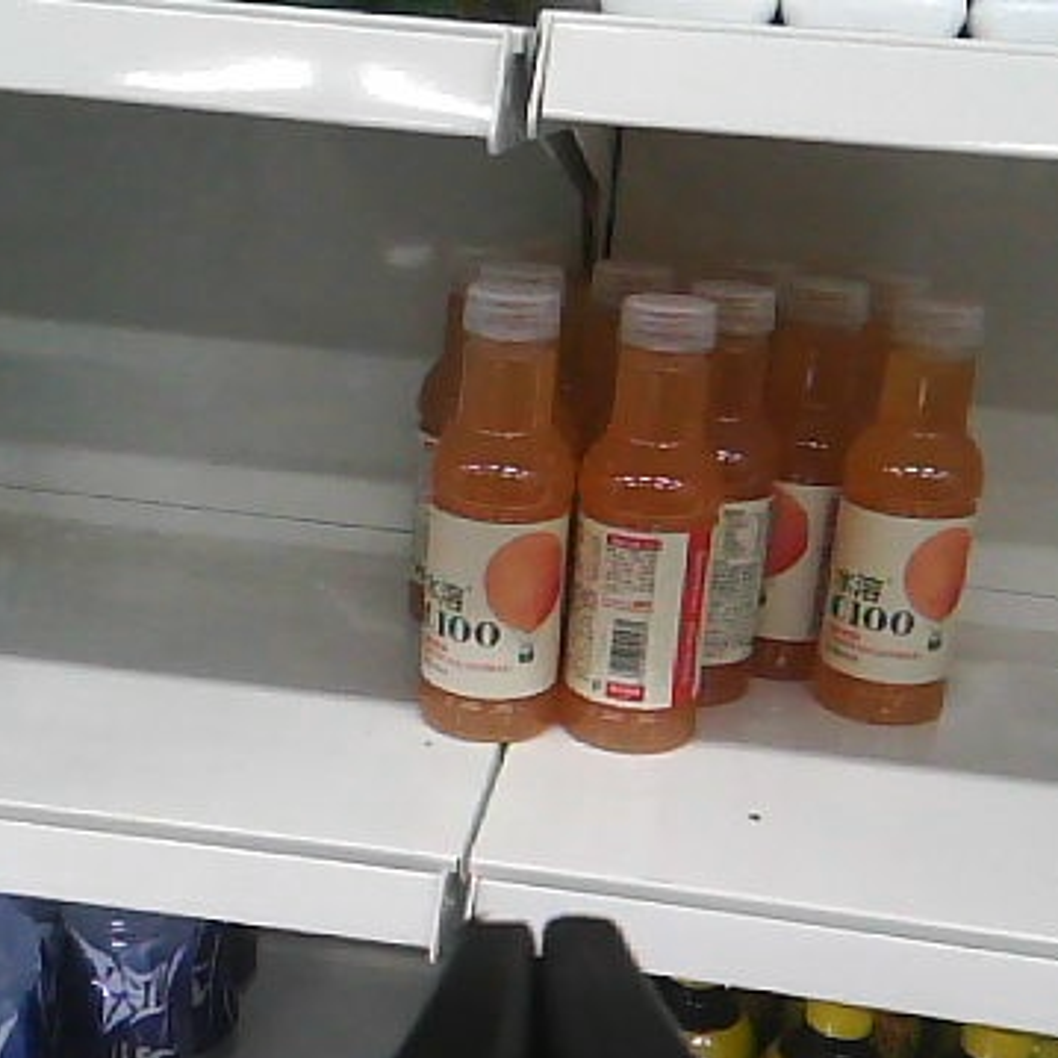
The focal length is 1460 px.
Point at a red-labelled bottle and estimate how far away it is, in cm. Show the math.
Location: (744, 434)
Edge pixels: (734, 280), (740, 693)
Apparent span = sqrt((740 - 734)^2 + (693 - 280)^2) = 413 px
Real span: about 19.6 cm
Depth = focal length * real span / apparent span = 1460 * 19.6 / 413 = 69.3 cm
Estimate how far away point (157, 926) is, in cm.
77.0
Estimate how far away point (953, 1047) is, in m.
0.659
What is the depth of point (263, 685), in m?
0.695
